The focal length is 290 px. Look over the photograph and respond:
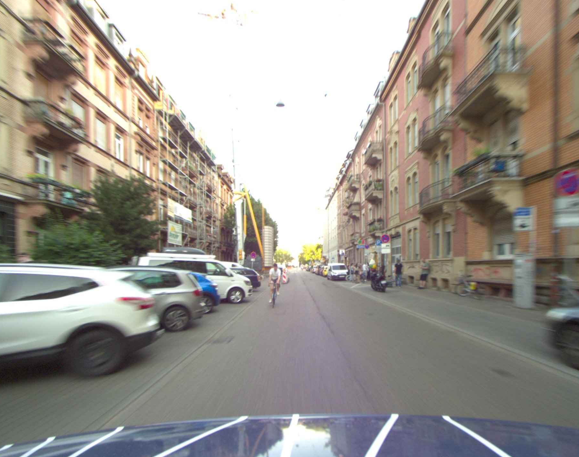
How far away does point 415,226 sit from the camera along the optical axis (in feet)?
61.7

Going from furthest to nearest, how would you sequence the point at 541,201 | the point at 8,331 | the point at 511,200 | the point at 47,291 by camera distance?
the point at 511,200
the point at 541,201
the point at 47,291
the point at 8,331

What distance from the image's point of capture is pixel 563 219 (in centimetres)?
624

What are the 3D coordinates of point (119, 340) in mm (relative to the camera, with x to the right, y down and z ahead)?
(-2442, 1621, 4083)

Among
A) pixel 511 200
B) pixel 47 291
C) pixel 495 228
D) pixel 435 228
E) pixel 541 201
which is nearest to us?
pixel 47 291

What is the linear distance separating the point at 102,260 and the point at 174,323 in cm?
876

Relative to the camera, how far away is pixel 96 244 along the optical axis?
537 inches

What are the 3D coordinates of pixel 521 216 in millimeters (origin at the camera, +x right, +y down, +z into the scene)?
(7173, -329, 8970)

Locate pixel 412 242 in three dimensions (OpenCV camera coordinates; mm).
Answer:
(8227, 1020, 19281)

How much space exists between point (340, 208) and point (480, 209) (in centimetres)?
3996

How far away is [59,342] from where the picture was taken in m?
3.75

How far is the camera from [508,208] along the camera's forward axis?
9.70 m

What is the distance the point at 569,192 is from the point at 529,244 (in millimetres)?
3720

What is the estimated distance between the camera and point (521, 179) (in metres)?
9.91

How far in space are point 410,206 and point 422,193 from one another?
4.70 m

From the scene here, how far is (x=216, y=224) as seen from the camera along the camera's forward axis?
45.5m

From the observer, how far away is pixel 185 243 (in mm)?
31395

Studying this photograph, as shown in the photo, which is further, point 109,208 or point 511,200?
point 109,208

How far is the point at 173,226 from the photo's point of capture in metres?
27.3

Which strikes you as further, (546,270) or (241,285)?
(241,285)

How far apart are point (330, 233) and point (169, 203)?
45583mm

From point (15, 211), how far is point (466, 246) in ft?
65.0

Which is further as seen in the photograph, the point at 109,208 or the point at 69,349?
the point at 109,208
